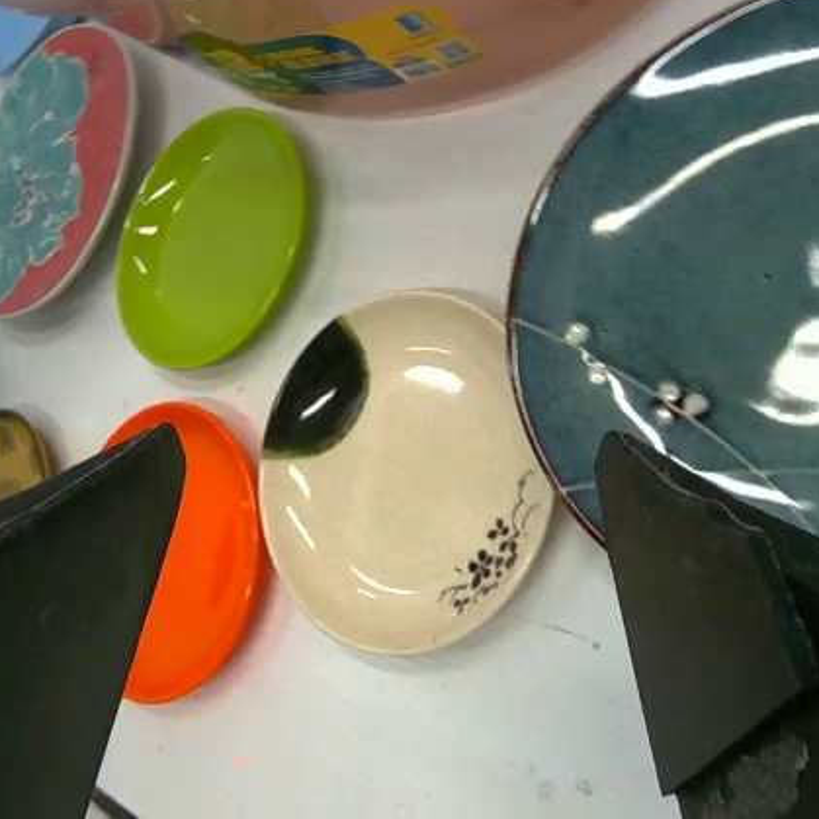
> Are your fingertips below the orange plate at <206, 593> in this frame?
No.
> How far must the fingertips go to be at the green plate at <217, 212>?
Approximately 328 millimeters.
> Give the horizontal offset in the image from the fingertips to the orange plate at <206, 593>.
Left 102 millimeters.
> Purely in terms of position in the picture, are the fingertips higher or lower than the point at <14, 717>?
Higher.
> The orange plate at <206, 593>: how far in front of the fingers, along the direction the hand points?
Approximately 70 millimeters.
